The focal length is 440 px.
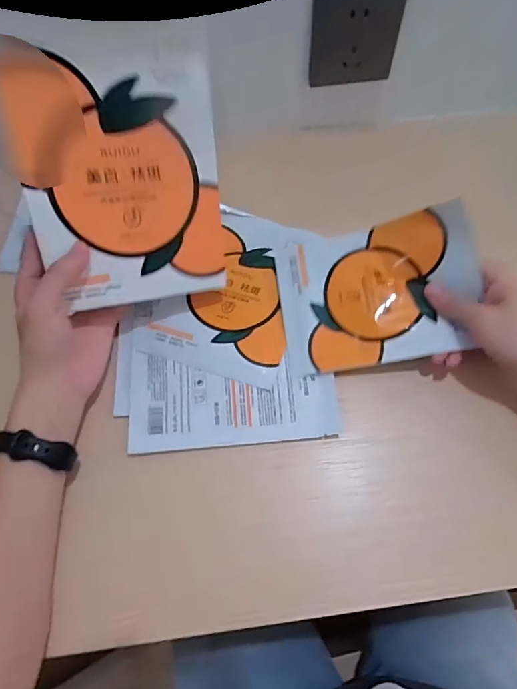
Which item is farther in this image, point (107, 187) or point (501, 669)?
point (501, 669)

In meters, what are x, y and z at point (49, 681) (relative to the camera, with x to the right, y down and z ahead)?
(-0.395, 0.637, 0.827)

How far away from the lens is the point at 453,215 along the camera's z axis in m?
0.365

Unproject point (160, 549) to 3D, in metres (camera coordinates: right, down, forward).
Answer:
(-0.091, 0.191, 0.407)

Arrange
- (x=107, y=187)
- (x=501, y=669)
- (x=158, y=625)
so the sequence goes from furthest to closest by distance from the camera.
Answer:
(x=501, y=669) → (x=158, y=625) → (x=107, y=187)

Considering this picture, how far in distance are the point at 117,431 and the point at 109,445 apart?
1.4 centimetres

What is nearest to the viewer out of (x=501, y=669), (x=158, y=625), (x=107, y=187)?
(x=107, y=187)

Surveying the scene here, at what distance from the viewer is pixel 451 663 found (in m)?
0.473

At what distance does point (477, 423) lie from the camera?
1.284 feet

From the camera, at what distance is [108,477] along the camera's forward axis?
0.401 metres

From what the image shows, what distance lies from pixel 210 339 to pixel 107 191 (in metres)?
0.145

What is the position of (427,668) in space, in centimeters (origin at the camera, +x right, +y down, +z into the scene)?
(19.0, 36.5, 47.8)

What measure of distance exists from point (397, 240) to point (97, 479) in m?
0.343

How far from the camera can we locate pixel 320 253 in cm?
42.6

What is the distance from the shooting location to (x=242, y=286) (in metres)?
0.431

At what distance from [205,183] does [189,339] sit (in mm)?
133

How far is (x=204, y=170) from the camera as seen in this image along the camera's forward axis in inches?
13.98

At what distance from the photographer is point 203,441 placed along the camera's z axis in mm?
376

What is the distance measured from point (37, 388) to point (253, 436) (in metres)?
0.173

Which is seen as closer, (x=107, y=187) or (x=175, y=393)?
(x=107, y=187)

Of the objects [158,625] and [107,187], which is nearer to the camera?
[107,187]

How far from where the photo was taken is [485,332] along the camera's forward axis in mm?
353
